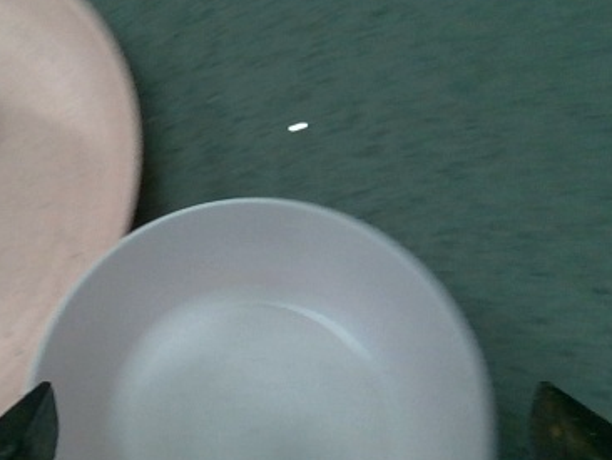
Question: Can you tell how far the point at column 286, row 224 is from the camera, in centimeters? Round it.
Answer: 20 cm

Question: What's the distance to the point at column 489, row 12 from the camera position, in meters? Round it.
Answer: 0.29 m

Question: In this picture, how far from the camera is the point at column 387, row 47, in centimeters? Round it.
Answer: 28 cm

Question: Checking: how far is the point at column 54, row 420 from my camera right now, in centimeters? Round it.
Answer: 10 cm

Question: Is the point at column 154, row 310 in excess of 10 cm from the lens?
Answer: yes

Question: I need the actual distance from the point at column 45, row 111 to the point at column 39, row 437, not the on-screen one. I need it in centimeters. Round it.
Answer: 19 cm

